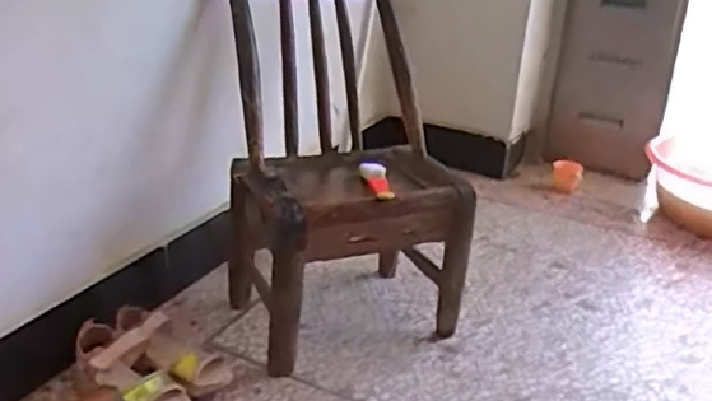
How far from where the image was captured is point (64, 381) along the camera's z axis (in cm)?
123.4

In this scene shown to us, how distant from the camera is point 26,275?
4.444ft

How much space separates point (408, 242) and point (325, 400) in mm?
308

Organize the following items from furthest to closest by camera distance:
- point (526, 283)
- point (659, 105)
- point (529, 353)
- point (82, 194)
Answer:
point (659, 105) → point (526, 283) → point (529, 353) → point (82, 194)

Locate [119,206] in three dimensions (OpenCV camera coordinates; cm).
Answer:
(-41.8, 1.1, 131.0)

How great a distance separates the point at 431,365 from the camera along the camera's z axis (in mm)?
1343

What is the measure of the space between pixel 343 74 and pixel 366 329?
0.576 metres

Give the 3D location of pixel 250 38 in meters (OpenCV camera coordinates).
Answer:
(-0.218, -0.332, 1.525)

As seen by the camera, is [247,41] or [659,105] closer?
[247,41]

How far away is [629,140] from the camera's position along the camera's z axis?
232.1cm

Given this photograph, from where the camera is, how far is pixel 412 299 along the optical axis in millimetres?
1545

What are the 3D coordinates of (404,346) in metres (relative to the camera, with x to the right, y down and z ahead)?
(0.088, 0.267, 1.383)

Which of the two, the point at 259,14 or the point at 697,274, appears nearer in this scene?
the point at 259,14

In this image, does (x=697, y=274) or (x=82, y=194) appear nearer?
(x=82, y=194)

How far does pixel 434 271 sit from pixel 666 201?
92.8 cm

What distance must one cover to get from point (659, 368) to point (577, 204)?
74.3cm

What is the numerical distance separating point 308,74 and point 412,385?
665 millimetres

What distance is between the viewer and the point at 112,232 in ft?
4.380

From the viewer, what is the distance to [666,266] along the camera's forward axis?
1781 mm

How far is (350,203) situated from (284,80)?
1.317 feet

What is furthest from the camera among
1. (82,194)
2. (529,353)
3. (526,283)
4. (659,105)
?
(659,105)

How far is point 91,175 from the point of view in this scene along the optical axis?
4.119 feet

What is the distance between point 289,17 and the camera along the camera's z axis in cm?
153.5
